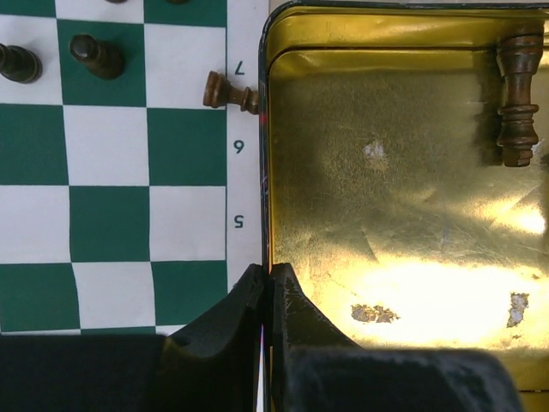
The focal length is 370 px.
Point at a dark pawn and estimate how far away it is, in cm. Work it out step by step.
Location: (10, 60)
Opposite edges: (0, 72), (9, 45)
Span in the image = sqrt((9 - 0)**2 + (72 - 45)**2) = 28 px
Real span ~ 1.1 cm
Distance from the camera = focal length * real span / span in the image = 370 * 1.1 / 28 = 14.5 cm
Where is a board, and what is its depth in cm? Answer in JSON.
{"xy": [93, 238], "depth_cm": 17.9}
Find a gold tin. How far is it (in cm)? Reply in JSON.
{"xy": [452, 251], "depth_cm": 19.0}
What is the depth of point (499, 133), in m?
0.18
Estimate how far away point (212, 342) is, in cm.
7.2
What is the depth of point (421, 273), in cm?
19.1
